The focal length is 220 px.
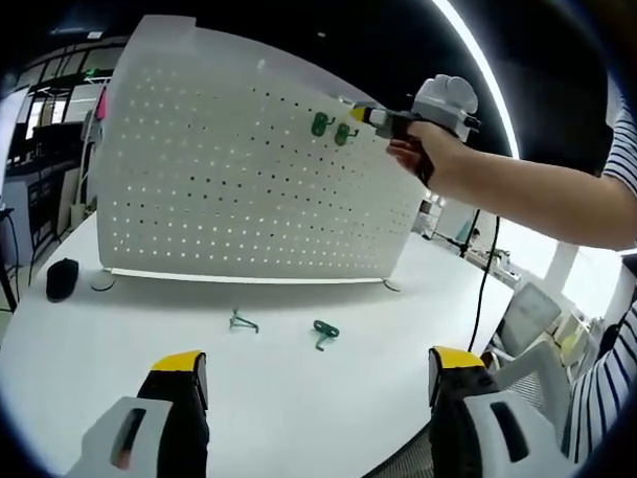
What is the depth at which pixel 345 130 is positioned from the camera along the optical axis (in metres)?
0.377

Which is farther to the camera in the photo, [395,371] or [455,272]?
[455,272]

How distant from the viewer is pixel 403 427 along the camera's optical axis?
0.607 ft

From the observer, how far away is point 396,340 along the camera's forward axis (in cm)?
36.8

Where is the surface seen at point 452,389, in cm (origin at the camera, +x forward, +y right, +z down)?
(6.0, 5.3, 5.8)

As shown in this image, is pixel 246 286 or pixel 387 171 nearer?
pixel 246 286

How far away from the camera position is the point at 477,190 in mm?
183

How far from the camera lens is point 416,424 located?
0.190 metres

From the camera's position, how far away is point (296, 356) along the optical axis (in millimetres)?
272

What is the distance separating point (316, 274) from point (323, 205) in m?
0.157

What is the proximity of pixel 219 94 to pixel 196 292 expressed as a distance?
0.316 metres

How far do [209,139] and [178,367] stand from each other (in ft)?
1.000

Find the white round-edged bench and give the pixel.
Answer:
(135, 347)

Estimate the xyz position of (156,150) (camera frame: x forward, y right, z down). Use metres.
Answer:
(0.240, -0.235, -0.133)

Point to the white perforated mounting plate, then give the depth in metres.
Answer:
(231, 169), 0.313 metres

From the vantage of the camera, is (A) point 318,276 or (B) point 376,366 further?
(A) point 318,276

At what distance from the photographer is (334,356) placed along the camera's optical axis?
11.49 inches

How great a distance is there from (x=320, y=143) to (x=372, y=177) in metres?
0.146

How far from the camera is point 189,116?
24.6 cm

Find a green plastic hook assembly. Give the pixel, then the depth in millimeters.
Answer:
(324, 331), 331 millimeters

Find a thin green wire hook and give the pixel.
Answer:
(243, 323)
